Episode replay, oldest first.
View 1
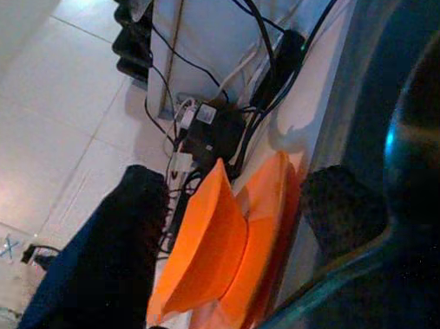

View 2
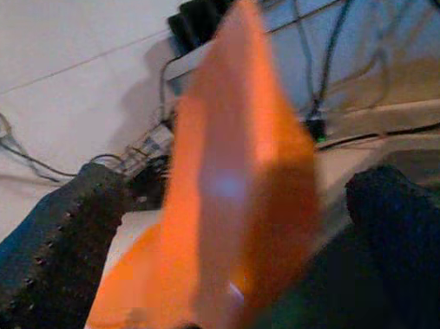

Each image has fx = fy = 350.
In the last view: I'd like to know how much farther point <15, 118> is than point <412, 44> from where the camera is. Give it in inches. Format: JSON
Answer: {"answer_in": 14.3}
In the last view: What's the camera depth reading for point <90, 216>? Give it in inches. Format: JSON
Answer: {"answer_in": 3.2}
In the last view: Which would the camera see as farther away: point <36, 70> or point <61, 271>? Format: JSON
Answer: {"answer": "point <36, 70>"}
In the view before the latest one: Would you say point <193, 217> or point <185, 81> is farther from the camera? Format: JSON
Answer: {"answer": "point <185, 81>"}
